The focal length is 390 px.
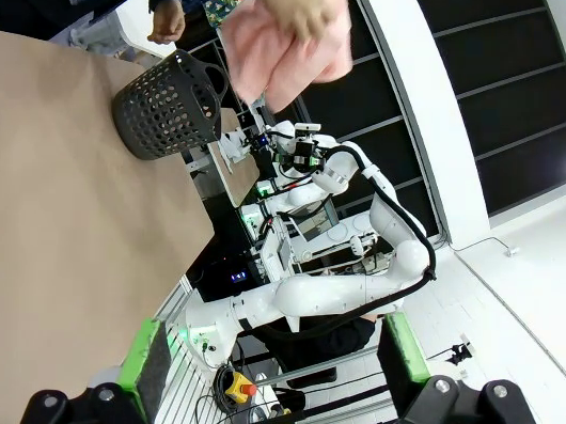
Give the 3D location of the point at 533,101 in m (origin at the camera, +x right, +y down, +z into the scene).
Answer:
(2.994, -1.319, 3.831)

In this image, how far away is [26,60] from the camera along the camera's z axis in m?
0.538

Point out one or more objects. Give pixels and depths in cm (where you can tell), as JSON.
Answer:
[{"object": "towel", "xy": [288, 45]}, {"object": "basket", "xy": [166, 105], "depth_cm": 78.1}]

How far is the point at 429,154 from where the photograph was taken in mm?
4070

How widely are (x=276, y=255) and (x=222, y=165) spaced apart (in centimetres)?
70.2

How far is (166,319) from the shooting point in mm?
1000

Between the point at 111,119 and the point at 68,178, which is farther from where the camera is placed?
the point at 111,119

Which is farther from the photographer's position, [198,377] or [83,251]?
[198,377]

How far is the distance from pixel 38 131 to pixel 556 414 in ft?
8.877

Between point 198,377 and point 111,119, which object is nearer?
point 111,119

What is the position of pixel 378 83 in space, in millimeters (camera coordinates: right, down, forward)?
(1086, -1454, 4150)

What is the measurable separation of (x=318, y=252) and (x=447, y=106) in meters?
2.304

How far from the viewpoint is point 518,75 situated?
3.773m

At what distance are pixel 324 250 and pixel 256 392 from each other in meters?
1.981

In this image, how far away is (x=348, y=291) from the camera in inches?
39.22

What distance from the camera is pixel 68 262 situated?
522mm

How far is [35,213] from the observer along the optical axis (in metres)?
0.482

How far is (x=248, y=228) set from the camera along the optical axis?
7.046 feet
